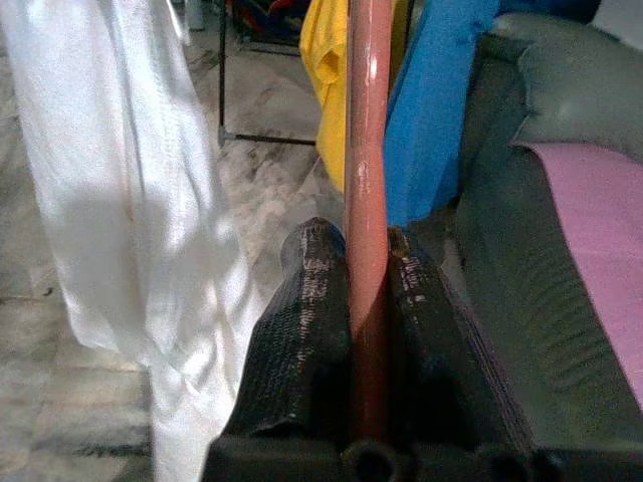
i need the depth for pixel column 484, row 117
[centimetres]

95.8

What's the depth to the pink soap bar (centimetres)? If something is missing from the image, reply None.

None

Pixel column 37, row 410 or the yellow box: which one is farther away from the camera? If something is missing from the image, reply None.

None

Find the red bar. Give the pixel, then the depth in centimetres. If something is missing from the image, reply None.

column 369, row 171, 7.5 centimetres

